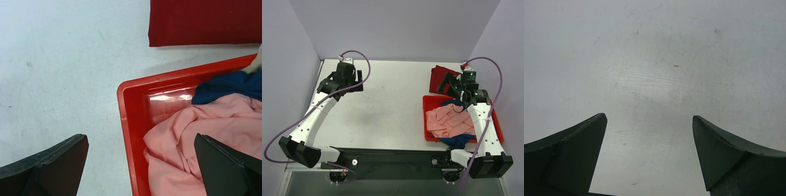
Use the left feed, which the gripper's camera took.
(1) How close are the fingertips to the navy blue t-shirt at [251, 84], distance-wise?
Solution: 19.1 centimetres
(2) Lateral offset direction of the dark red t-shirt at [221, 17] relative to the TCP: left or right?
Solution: right
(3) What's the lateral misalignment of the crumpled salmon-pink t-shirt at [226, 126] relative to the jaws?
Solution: right by 12.2 centimetres
